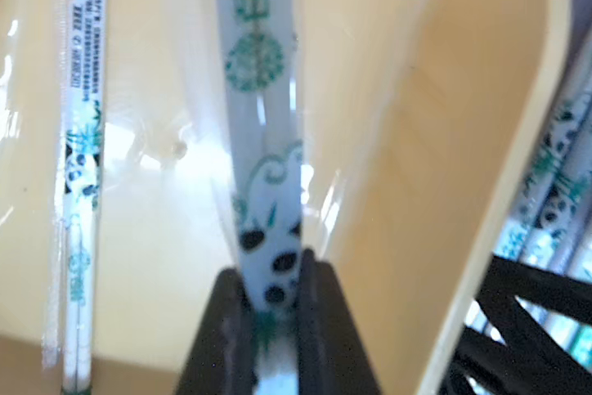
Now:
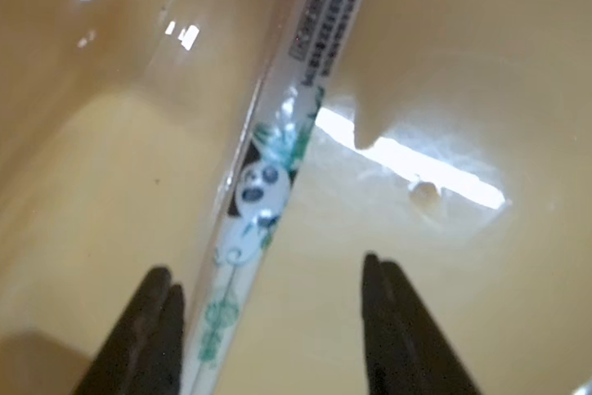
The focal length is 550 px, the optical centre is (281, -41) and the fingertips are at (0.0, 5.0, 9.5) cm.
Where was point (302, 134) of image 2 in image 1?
[94, 130]
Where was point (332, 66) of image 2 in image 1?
[98, 87]
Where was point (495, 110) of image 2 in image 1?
[202, 93]
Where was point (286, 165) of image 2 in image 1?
[90, 151]
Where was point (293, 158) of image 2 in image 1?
[93, 146]
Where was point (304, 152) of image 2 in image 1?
[100, 142]
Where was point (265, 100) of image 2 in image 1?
[66, 116]
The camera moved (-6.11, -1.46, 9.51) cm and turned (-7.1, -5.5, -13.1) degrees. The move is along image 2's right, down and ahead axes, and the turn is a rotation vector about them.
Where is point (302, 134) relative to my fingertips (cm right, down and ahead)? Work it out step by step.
Same point in image 1: (94, 130)
Lens distortion: small
With the camera's turn undone = (94, 130) rotated by (7.1, 5.5, 13.1) degrees = (131, 16)
Disparity in x = 131 - 302 = -171 px
Pixels from centre = 131 - 281 = -150 px
Depth = (focal length * move right - pixels from centre * move ahead) / disparity = (550 * (-6.11) - (-150) * 9.51) / (-171) = (-3360.5 - (-1426.5)) / (-171) = -1934 / (-171) = 11.3 cm
Right of the camera: about 0.4 cm
Down from the camera: about 3.4 cm
From the fingertips = (right, down, depth) - fingertips = (0.4, 3.4, 11.3) - (0.0, 5.0, 9.5) = (0.4, -1.6, 1.8) cm
Would the fingertips close on that exact spot? no
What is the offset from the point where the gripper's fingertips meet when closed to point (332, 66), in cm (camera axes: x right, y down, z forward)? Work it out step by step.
Same point in image 1: (98, 87)
Lens distortion: small
With the camera's turn undone = (98, 87) rotated by (7.1, 5.5, 13.1) degrees = (142, -22)
Disparity in x = 142 - 332 = -190 px
Pixels from centre = 142 - 281 = -139 px
Depth = (focal length * move right - pixels from centre * move ahead) / disparity = (550 * (-6.11) - (-139) * 9.51) / (-190) = (-3360.5 - (-1321.89)) / (-190) = -2038.61 / (-190) = 10.7 cm
Right of the camera: about 1.0 cm
Down from the camera: about 1.9 cm
From the fingertips = (right, down, depth) - fingertips = (1.0, 1.9, 10.7) - (0.0, 5.0, 9.5) = (1.0, -3.1, 1.2) cm
Would the fingertips close on that exact spot? no
